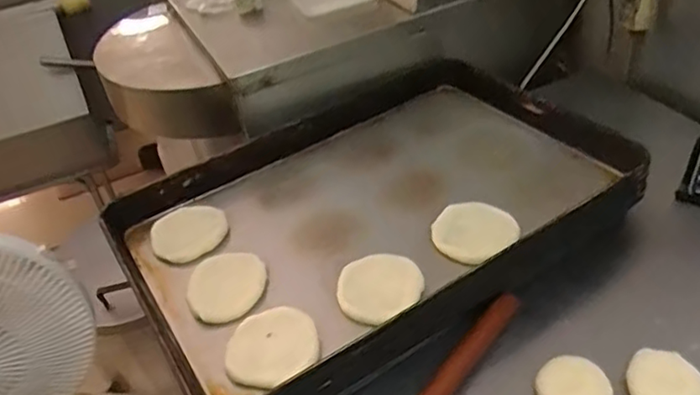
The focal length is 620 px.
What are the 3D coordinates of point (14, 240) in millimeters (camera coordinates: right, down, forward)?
(-426, 55, 782)

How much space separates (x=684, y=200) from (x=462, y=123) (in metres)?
0.317

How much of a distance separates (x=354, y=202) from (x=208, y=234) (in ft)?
0.645

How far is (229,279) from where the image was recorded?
72.1 centimetres

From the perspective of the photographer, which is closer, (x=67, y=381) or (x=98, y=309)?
(x=67, y=381)

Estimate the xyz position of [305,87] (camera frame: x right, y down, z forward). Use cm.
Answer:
(-6.7, -16.6, 93.4)

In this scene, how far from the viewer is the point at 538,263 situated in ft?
2.296

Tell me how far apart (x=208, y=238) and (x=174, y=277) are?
0.072m

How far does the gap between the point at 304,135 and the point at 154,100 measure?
0.239m

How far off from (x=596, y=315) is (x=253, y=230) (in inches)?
17.16

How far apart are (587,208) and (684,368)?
0.188 meters

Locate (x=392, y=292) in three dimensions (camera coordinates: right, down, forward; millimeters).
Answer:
(47, 106, 684)

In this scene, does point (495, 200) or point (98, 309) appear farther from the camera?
point (98, 309)

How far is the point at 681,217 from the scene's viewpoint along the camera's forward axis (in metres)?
0.792

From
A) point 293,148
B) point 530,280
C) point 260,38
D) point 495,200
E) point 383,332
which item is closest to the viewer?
point 383,332

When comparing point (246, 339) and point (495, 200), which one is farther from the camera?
point (495, 200)

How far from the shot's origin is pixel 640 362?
611 millimetres

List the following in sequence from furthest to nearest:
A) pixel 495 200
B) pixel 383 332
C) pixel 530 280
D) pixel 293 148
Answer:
pixel 293 148
pixel 495 200
pixel 530 280
pixel 383 332

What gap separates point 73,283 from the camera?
0.807 metres

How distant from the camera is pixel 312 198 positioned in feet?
2.812

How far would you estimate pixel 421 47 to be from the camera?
3.319 feet

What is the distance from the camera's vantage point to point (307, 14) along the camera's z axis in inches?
40.33

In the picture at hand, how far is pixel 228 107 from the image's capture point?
3.150 ft
